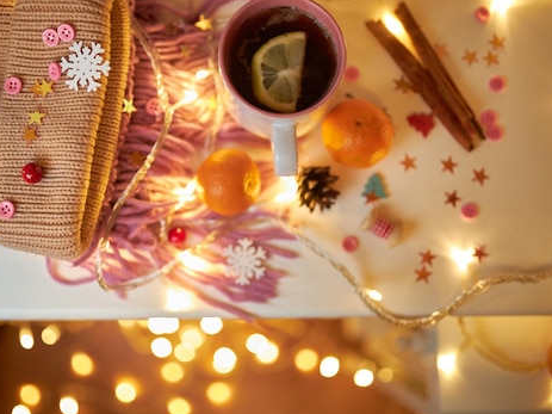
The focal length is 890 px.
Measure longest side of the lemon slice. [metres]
0.054 m

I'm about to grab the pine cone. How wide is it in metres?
0.033 m

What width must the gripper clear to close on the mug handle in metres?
0.016 m

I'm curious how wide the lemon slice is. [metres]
0.035 m

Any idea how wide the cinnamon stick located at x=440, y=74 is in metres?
0.012 m

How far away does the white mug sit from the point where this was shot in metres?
0.596 m

